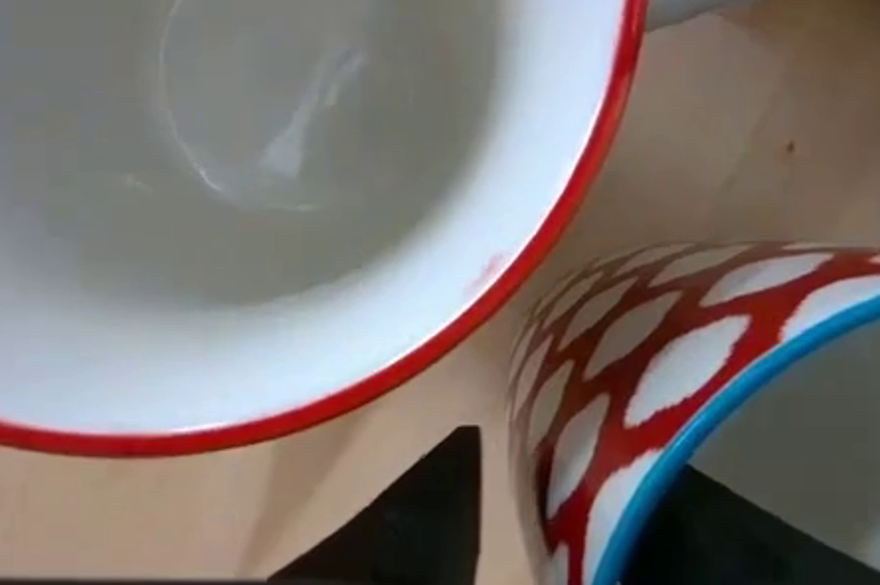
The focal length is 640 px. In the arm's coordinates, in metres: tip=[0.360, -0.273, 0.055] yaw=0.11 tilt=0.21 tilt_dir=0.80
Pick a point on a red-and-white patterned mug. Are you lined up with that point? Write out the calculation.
Red-and-white patterned mug: pixel (675, 370)
Going straight down, the gripper lands at: (494, 370)
Offset right in the image ≈ 0.007 m
Offset up in the image ≈ 0.023 m
Image right, in the arm's axes = (cos(yaw), sin(yaw)) = (cos(0.11), sin(0.11)) = (0.994, 0.110)
Image up, in the arm's axes = (-sin(yaw), cos(yaw)) = (-0.110, 0.994)
Move = offset right · image right + offset up · image up = 0.007 · (0.994, 0.110) + 0.023 · (-0.110, 0.994) = (0.004, 0.024) m
Target = tip + move = (0.360, -0.273) + (0.004, 0.024) = (0.364, -0.249) m
Distance to move = √(0.004² + 0.024²) = 0.024 m
Lined up (within 0.02 m)? 0.024 ≥ 0.02, so no
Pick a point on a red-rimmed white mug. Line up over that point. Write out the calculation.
Red-rimmed white mug: pixel (218, 188)
Going straight down, the gripper lands at: (494, 370)
Offset right in the image ≈ -0.064 m
Offset up in the image ≈ 0.046 m
Image right, in the arm's axes = (cos(yaw), sin(yaw)) = (cos(0.11), sin(0.11)) = (0.994, 0.110)
Image up, in the arm's axes = (-sin(yaw), cos(yaw)) = (-0.110, 0.994)
Move = offset right · image right + offset up · image up = -0.064 · (0.994, 0.110) + 0.046 · (-0.110, 0.994) = (-0.069, 0.039) m
Target = tip + move = (0.360, -0.273) + (-0.069, 0.039) = (0.291, -0.234) m
Distance to move = √((-0.069)² + 0.039²) = 0.079 m
Lined up before moving (within 0.02 m)? 0.079 ≥ 0.02, so no
